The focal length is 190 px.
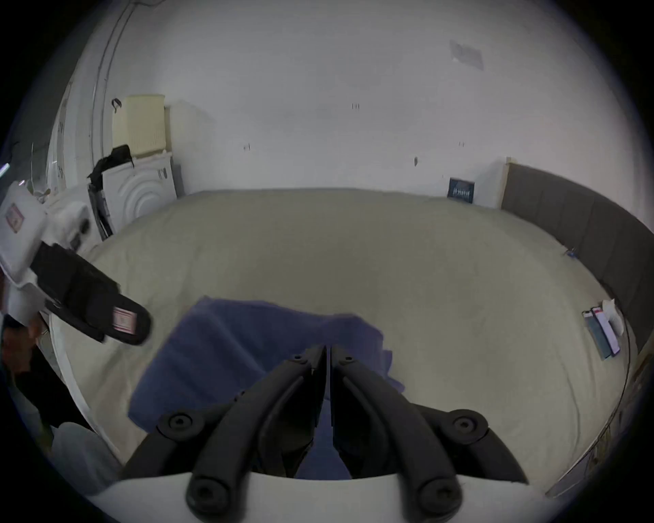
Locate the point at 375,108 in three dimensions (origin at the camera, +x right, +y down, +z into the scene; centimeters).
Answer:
(25.0, -79.5, 77.9)

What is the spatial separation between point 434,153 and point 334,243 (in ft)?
2.99

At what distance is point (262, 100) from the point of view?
81.1 cm

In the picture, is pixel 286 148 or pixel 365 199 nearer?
pixel 365 199

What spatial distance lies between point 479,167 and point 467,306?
108.8 centimetres

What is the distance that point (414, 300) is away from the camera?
251 millimetres

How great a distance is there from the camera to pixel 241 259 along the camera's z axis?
338 millimetres

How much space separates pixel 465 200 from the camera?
3.049 feet

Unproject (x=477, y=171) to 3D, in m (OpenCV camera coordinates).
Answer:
(0.882, -0.530, 0.825)

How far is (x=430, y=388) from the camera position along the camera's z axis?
150 mm

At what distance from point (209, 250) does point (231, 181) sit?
0.95 meters

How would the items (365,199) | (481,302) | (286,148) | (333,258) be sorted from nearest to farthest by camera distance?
1. (481,302)
2. (333,258)
3. (365,199)
4. (286,148)

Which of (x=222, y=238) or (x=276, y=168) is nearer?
(x=222, y=238)

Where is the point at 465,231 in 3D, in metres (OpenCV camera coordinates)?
(0.404, -0.089, 0.466)

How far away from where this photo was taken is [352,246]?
0.38 m

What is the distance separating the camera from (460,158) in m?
0.82

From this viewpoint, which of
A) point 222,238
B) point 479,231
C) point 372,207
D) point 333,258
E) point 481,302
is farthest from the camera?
point 372,207

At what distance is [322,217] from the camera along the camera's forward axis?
0.54 m

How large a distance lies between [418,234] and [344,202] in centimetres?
33.5

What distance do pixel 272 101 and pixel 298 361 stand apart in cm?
123.1

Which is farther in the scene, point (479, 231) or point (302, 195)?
point (302, 195)

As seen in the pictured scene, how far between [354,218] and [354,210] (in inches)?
3.20

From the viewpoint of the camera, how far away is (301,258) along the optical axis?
341 millimetres
